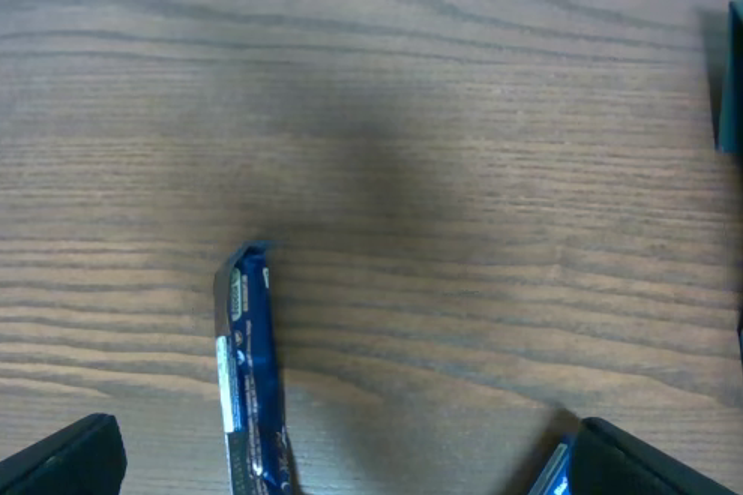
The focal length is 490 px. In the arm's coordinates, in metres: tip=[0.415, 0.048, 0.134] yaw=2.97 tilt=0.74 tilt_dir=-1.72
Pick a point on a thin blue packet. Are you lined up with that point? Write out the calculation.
Thin blue packet: at (251, 377)
Going straight down, the gripper lands at: (344, 426)
Gap right in the picture ≈ -0.040 m
Gap up in the picture ≈ 0.020 m
Picture right, in the arm's axes = (cos(yaw), sin(yaw)) = (cos(2.97), sin(2.97)) = (-0.985, 0.171)
Picture up, in the arm's axes = (-sin(yaw), cos(yaw)) = (-0.171, -0.985)
Move = gap right × picture right + gap up × picture up = -0.040 × (-0.985, 0.171) + 0.020 × (-0.171, -0.985) = (0.036, -0.027) m
Target = tip + move = (0.415, 0.048) + (0.036, -0.027) = (0.451, 0.021) m
Distance to move = √(0.036² + (-0.027)²) = 0.045 m
Lined up (within 0.02 m)? 0.045 ≥ 0.02, so no
